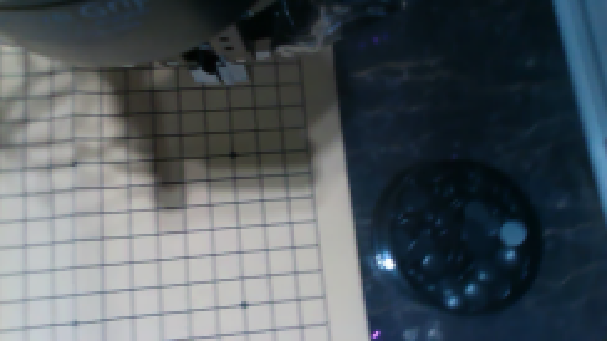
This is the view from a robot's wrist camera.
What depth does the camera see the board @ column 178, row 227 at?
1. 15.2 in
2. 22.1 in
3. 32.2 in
1
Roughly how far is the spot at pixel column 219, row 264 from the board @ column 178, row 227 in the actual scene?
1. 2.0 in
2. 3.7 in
1
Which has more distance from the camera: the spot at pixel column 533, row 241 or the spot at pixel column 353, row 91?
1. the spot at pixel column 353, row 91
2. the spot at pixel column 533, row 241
1
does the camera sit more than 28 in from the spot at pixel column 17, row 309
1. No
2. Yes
1
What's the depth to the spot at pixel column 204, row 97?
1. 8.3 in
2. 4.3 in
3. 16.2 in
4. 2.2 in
3
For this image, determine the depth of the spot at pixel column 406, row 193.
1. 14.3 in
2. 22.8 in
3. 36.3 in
1
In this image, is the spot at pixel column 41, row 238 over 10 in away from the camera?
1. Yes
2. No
1
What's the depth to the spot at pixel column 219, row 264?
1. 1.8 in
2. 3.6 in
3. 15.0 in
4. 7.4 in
3
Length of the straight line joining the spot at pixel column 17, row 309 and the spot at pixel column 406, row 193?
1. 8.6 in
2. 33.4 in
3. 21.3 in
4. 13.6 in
4
